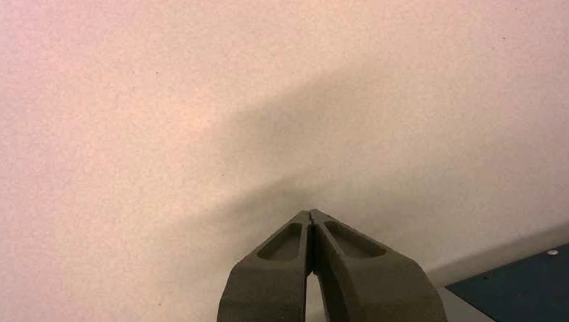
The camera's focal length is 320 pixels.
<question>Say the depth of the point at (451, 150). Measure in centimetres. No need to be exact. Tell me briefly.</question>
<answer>About 19cm from the camera.</answer>
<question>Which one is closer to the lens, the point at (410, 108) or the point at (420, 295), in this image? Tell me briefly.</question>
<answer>The point at (420, 295) is nearer.</answer>
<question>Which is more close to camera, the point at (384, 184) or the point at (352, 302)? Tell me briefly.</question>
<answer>the point at (352, 302)</answer>
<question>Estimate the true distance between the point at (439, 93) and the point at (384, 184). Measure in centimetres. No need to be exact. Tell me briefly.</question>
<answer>Approximately 7cm.</answer>
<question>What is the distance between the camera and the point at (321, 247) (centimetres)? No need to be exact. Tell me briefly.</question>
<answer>Roughly 11cm.</answer>
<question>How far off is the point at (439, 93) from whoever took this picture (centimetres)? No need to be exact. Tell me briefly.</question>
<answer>19cm or so.</answer>
